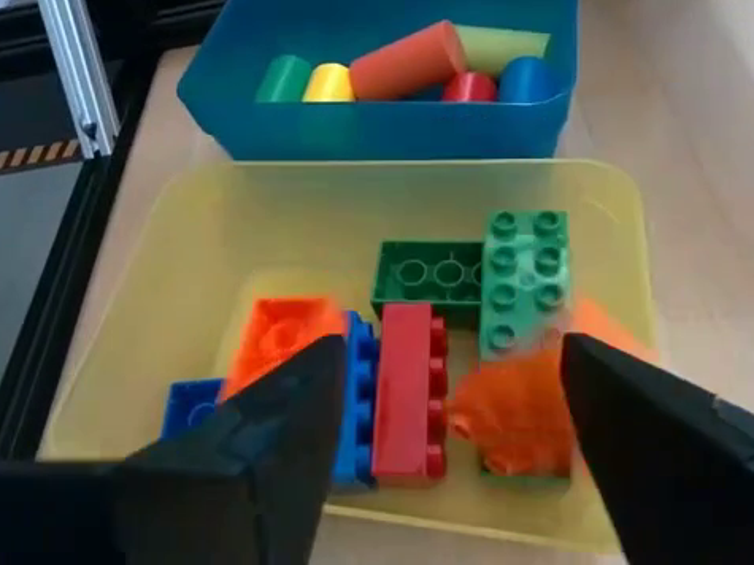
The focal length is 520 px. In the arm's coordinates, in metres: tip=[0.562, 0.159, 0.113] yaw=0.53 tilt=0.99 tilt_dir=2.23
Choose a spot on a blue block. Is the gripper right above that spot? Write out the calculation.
Blue block: at (357, 389)
Going straight down, the gripper lands at: (488, 486)
Error right in the image ≈ -0.043 m
Error up in the image ≈ 0.026 m
Image right, in the arm's axes = (cos(yaw), sin(yaw)) = (cos(0.53), sin(0.53)) = (0.863, 0.506)
Image up, in the arm's axes = (-sin(yaw), cos(yaw)) = (-0.506, 0.863)
Move = error right × image right + error up × image up = -0.043 × (0.863, 0.506) + 0.026 × (-0.506, 0.863) = (-0.050, 0.001) m
New position = tip + move = (0.562, 0.159) + (-0.050, 0.001) = (0.512, 0.160) m
Distance to move = √((-0.050)² + 0.001²) = 0.050 m
Lined up (within 0.02 m)? 0.050 ≥ 0.02, so no
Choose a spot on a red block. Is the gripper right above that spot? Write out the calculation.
Red block: at (405, 389)
Going straight down, the gripper lands at: (488, 486)
Error right in the image ≈ -0.025 m
Error up in the image ≈ 0.025 m
Image right, in the arm's axes = (cos(yaw), sin(yaw)) = (cos(0.53), sin(0.53)) = (0.863, 0.506)
Image up, in the arm's axes = (-sin(yaw), cos(yaw)) = (-0.506, 0.863)
Move = error right × image right + error up × image up = -0.025 × (0.863, 0.506) + 0.025 × (-0.506, 0.863) = (-0.034, 0.009) m
New position = tip + move = (0.562, 0.159) + (-0.034, 0.009) = (0.528, 0.168) m
Distance to move = √((-0.034)² + 0.009²) = 0.035 m
Lined up (within 0.02 m)? 0.035 ≥ 0.02, so no
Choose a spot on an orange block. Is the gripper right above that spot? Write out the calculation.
Orange block: at (523, 415)
Going straight down, the gripper lands at: (488, 486)
Error right in the image ≈ 0.014 m
Error up in the image ≈ 0.012 m
Image right, in the arm's axes = (cos(yaw), sin(yaw)) = (cos(0.53), sin(0.53)) = (0.863, 0.506)
Image up, in the arm's axes = (-sin(yaw), cos(yaw)) = (-0.506, 0.863)
Move = error right × image right + error up × image up = 0.014 × (0.863, 0.506) + 0.012 × (-0.506, 0.863) = (0.006, 0.017) m
New position = tip + move = (0.562, 0.159) + (0.006, 0.017) = (0.568, 0.176) m
Distance to move = √(0.006² + 0.017²) = 0.018 m
Lined up (within 0.02 m)? 0.018 < 0.02, so yes
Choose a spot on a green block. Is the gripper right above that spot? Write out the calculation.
Green block: at (523, 280)
Going straight down, the gripper lands at: (488, 486)
Error right in the image ≈ 0.020 m
Error up in the image ≈ 0.059 m
Image right, in the arm's axes = (cos(yaw), sin(yaw)) = (cos(0.53), sin(0.53)) = (0.863, 0.506)
Image up, in the arm's axes = (-sin(yaw), cos(yaw)) = (-0.506, 0.863)
Move = error right × image right + error up × image up = 0.020 × (0.863, 0.506) + 0.059 × (-0.506, 0.863) = (-0.013, 0.061) m
New position = tip + move = (0.562, 0.159) + (-0.013, 0.061) = (0.549, 0.220) m
Distance to move = √((-0.013)² + 0.061²) = 0.062 m
Lined up (within 0.02 m)? 0.062 ≥ 0.02, so no
